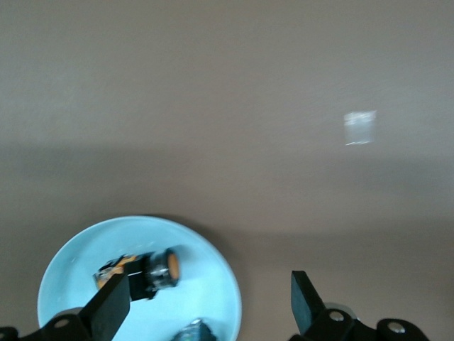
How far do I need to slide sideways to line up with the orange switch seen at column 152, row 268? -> left: 2.2 in
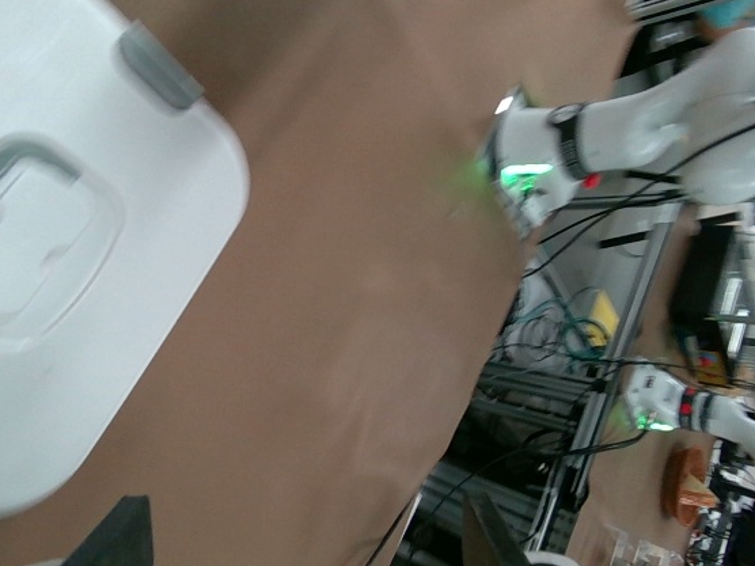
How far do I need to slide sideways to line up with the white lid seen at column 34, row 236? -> left: 7.8 in
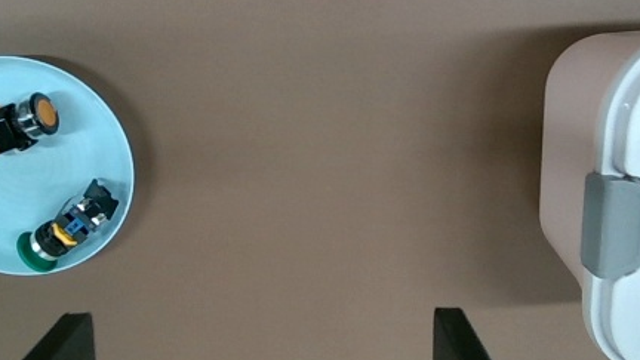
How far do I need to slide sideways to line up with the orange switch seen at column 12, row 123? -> left: 8.3 in
